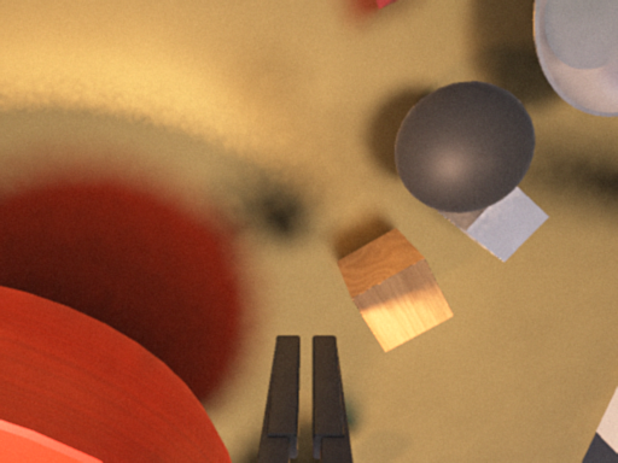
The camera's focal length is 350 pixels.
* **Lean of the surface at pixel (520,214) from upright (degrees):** 90 degrees
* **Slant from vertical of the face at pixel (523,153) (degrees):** 64 degrees
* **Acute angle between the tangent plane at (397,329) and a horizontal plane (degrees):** 0 degrees
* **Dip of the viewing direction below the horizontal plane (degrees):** 67 degrees
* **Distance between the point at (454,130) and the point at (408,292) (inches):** 2.9 in
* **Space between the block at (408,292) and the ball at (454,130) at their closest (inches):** 0.8 in
